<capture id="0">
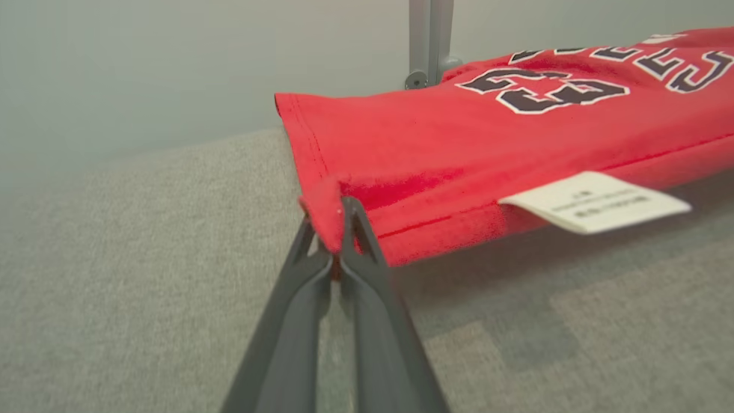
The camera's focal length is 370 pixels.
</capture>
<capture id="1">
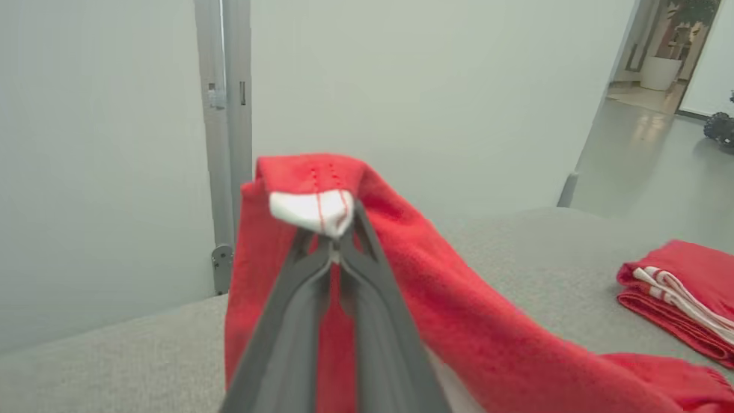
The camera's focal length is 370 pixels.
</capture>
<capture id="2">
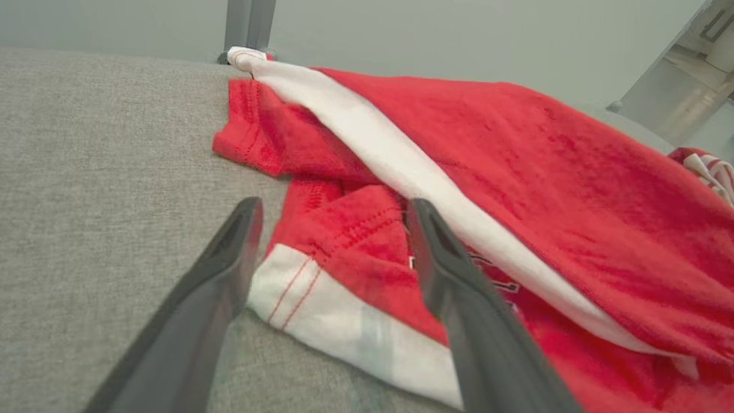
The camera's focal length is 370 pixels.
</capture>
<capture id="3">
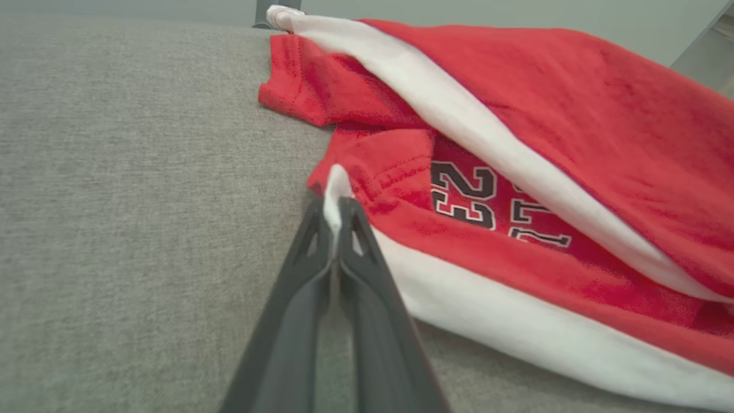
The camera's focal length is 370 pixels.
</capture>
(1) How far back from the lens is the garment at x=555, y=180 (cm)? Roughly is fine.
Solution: About 15 cm
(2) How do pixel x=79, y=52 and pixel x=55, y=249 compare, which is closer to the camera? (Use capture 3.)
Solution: Pixel x=55, y=249
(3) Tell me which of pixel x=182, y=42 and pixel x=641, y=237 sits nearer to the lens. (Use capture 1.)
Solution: Pixel x=182, y=42
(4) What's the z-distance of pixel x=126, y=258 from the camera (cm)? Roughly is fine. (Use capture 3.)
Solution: About 10 cm
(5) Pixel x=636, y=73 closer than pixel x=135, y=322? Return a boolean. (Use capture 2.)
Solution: False
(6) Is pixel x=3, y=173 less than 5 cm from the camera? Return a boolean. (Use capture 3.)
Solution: False
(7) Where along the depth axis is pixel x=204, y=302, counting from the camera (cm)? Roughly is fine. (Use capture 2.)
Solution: About 7 cm
